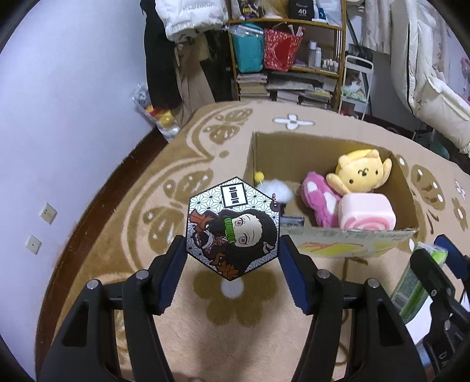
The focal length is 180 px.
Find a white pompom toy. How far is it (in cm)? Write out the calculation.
Position in the image: (277, 191)
Opposite edges: (263, 181), (291, 198)
Apparent size = sqrt((291 - 263)^2 + (198 - 181)^2) = 33 px
Real size ≈ 5.1 cm
Distance from the camera = focal length * real size / apparent size = 180 * 5.1 / 33 = 27.8 cm
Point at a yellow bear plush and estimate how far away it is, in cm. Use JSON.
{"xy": [363, 173], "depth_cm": 21.3}
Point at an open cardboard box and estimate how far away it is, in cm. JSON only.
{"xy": [349, 236], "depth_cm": 16.6}
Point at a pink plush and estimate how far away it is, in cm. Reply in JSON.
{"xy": [319, 199], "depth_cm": 24.1}
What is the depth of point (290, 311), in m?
0.200
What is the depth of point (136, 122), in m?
1.048
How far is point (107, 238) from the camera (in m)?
0.307
